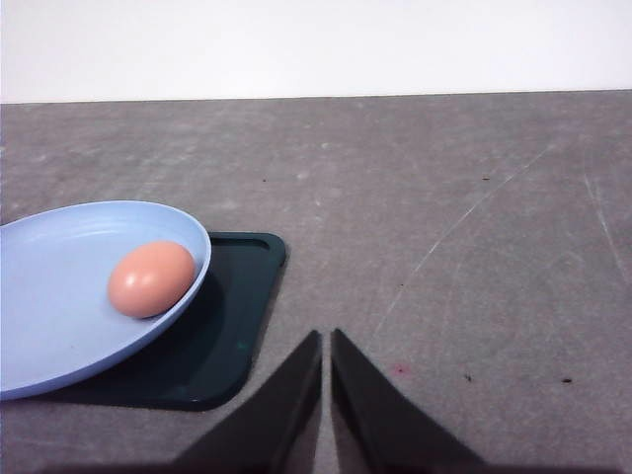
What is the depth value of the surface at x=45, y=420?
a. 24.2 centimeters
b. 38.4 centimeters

a.

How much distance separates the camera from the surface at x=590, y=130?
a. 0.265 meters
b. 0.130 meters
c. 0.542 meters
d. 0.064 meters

c.

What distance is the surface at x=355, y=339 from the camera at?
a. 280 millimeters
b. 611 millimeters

a.

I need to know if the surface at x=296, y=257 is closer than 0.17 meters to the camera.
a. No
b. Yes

a.

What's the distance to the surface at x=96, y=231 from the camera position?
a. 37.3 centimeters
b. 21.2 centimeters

a.

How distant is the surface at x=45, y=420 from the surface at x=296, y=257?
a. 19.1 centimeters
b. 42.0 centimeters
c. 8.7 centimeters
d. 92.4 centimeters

a.

